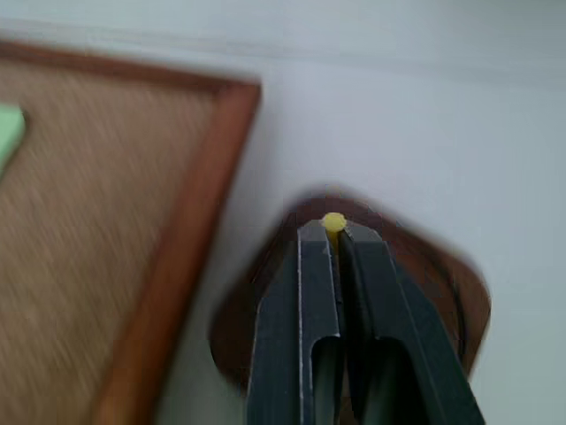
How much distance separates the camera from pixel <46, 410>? roughly 11.3 cm
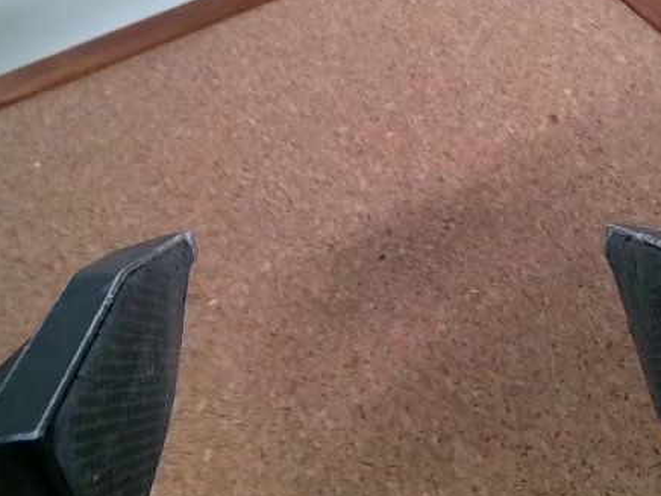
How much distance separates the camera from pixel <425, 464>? roughly 15.3 cm
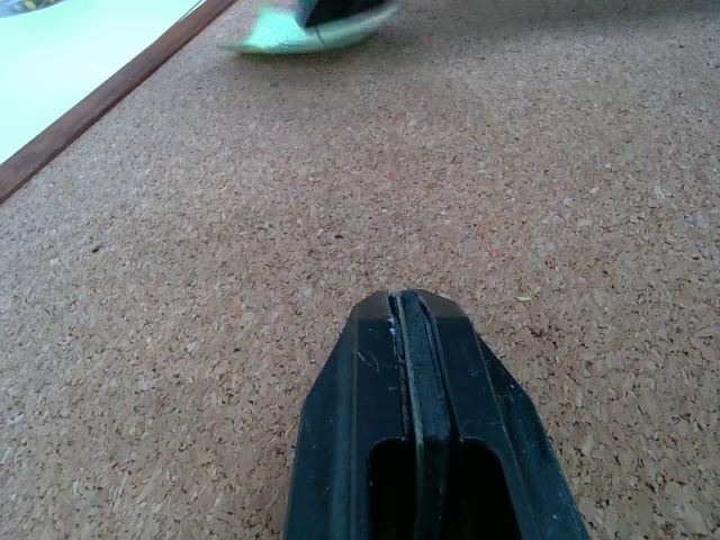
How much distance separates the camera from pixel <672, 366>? roughly 9.3 cm
